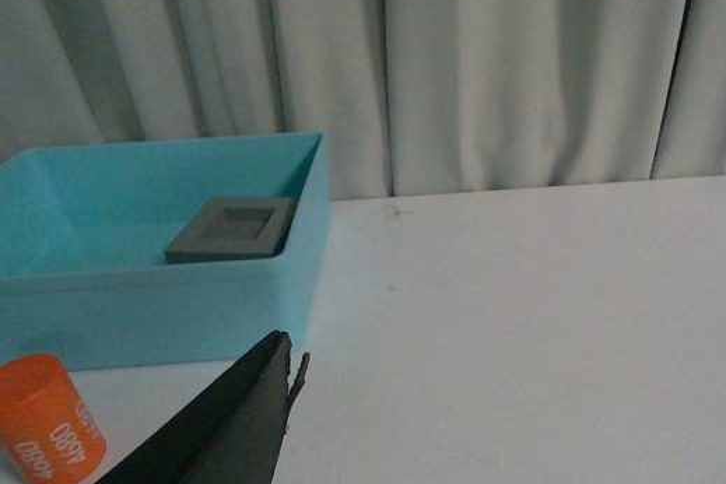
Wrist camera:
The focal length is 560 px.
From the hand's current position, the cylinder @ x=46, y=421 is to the left.
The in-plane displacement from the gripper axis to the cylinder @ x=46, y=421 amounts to 25.6 centimeters to the left and 21.3 centimeters down.
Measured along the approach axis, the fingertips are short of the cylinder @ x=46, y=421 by 15.2 centimeters.
